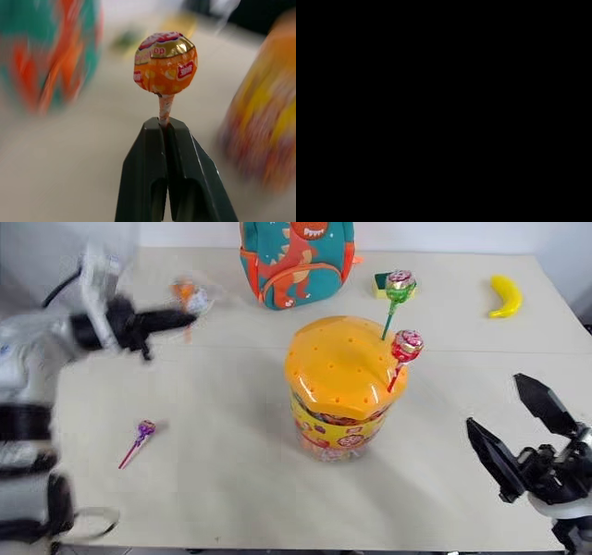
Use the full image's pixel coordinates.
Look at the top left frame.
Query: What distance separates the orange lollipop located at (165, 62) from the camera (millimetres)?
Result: It's about 76 mm away.
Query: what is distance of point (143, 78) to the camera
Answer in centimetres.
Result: 8.2 cm, roughly.
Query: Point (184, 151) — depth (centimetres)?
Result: 6.6 cm or so.
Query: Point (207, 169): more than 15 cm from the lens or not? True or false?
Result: False.
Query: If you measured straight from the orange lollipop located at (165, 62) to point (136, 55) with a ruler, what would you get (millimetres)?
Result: I'd say 16 mm.
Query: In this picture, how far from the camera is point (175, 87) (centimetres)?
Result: Somewhere near 7.9 cm.
